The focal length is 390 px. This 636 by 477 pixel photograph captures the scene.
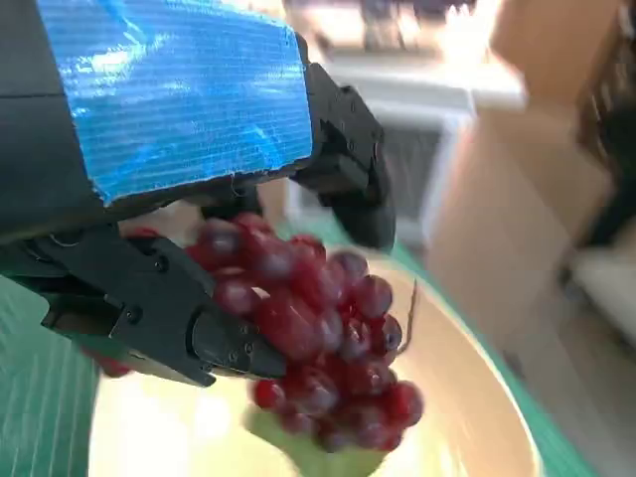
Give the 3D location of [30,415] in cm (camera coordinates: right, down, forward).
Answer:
(-20.3, 12.4, 27.3)

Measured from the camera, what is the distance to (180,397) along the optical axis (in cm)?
26.0

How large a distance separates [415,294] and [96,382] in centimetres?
25.9

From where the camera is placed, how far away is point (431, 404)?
275 millimetres

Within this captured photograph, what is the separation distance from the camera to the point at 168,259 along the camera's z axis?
0.279 feet

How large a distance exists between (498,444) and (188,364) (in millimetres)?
216

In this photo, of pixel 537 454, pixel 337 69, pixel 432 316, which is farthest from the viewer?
pixel 337 69

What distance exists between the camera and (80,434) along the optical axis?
10.43 inches

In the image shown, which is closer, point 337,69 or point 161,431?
point 161,431

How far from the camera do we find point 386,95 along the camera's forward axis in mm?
1129

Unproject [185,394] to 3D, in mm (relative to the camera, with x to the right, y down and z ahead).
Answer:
(-90, 105, 266)

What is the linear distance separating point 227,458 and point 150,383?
2.71 inches

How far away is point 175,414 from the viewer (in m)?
0.25

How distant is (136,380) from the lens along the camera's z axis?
233mm

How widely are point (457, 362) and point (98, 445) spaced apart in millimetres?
225

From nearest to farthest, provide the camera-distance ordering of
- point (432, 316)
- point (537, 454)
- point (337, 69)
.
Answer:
1. point (537, 454)
2. point (432, 316)
3. point (337, 69)

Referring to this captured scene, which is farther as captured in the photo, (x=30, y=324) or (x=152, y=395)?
(x=30, y=324)

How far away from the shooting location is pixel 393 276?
32.9 cm

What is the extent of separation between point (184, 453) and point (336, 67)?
3.548 ft

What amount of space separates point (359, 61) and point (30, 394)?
1.15 meters

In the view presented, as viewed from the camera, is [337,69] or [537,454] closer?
[537,454]

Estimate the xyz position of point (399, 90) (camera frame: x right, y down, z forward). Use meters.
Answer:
(0.239, -0.431, 1.116)

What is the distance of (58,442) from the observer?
25.9 cm
